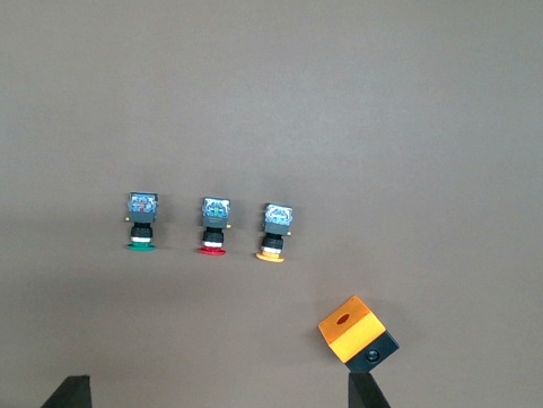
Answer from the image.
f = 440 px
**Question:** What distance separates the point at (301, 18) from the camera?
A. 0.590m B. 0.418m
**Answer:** A

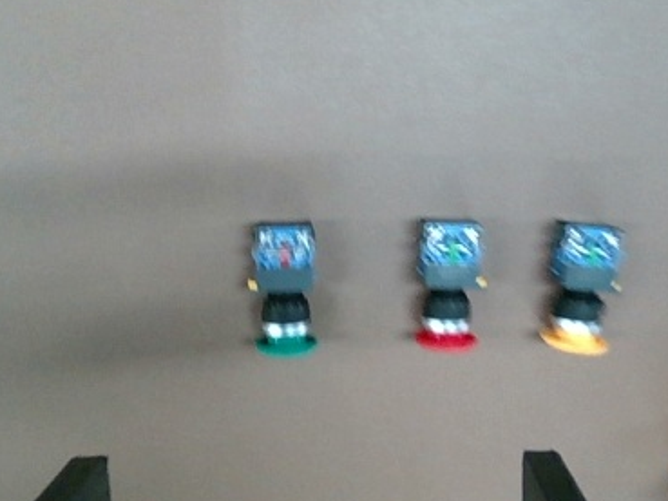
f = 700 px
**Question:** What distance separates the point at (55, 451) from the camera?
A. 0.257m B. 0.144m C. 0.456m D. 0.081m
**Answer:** C

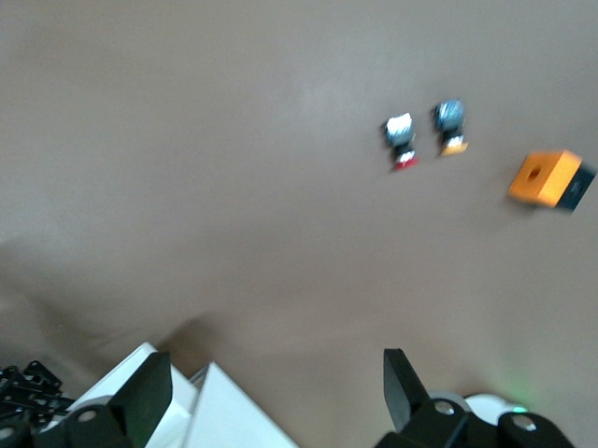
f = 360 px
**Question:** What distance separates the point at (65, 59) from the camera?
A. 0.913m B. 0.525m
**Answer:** B

